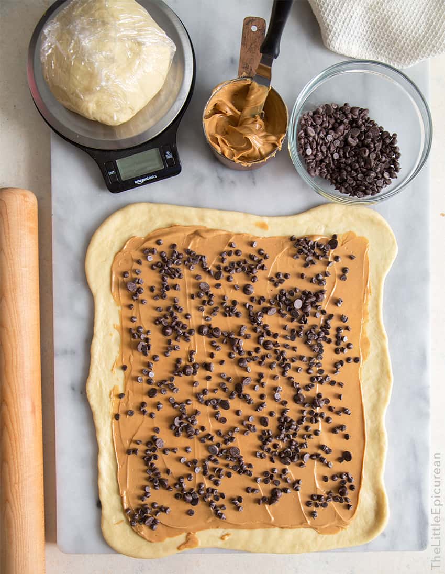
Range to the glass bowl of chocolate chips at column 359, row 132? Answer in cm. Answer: Its depth is about 66.6 centimeters.
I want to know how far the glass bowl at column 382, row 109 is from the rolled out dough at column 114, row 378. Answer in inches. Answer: Somewhere around 15.3 inches.
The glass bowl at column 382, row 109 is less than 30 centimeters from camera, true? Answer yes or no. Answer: No
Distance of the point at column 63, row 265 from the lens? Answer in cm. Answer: Close to 69.5 centimeters.
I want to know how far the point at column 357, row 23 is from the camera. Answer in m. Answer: Around 0.684 meters.
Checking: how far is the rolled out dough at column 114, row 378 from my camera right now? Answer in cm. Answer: Maybe 69.0 centimeters.
